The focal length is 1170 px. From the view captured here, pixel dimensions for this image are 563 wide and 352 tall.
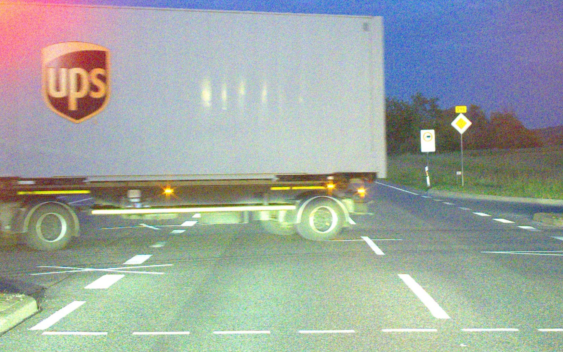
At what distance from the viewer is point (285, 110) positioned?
20100 mm

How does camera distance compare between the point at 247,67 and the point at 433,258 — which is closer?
the point at 433,258

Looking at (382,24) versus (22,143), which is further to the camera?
(382,24)

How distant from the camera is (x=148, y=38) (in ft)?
63.3

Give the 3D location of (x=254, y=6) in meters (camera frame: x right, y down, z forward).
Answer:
(-0.44, -2.81, 19.58)

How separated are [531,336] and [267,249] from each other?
9598 mm

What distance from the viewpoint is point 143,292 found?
1304 cm

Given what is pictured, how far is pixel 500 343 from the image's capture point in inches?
374

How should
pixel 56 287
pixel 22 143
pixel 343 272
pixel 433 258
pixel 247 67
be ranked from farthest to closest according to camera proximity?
pixel 247 67, pixel 22 143, pixel 433 258, pixel 343 272, pixel 56 287

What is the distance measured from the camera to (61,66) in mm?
18828

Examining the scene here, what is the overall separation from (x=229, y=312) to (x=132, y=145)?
27.0 ft

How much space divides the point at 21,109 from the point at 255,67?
156 inches

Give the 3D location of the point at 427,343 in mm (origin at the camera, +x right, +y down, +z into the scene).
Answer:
(1187, 1351, 9528)

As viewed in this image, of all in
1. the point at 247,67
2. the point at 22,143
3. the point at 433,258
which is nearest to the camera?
the point at 433,258

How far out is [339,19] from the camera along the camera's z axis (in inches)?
806

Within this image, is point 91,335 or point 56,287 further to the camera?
point 56,287

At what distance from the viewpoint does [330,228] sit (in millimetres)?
20503

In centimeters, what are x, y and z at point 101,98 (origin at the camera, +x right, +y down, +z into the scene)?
(-293, -125, 1905)

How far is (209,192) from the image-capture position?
66.5 ft

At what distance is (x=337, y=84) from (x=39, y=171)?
535 cm

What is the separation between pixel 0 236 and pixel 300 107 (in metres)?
6.91

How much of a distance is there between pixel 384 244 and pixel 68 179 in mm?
5421

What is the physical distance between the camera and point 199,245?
19783 mm
